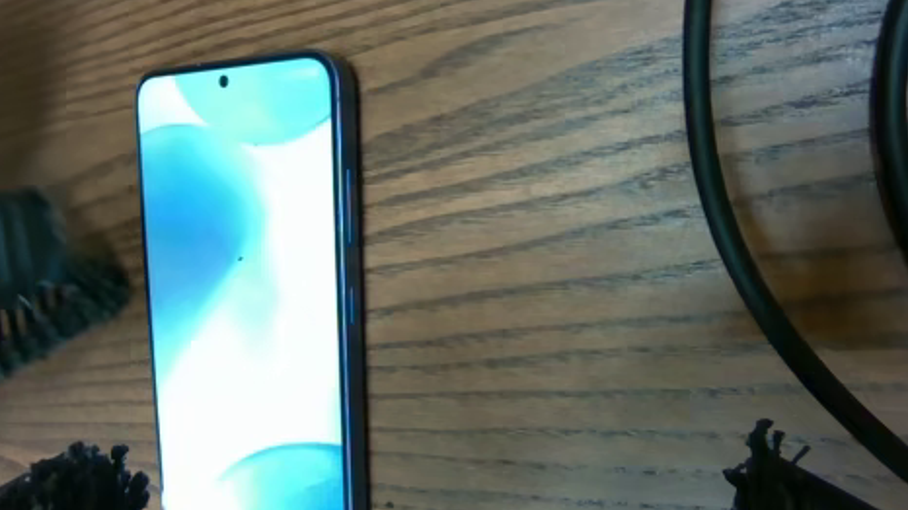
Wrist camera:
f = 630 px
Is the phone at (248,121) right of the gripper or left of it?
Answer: Left
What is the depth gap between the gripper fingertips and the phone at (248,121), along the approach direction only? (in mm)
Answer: 95 millimetres
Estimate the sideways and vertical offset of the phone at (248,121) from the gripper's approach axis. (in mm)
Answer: Left by 50 millimetres; up by 33 millimetres
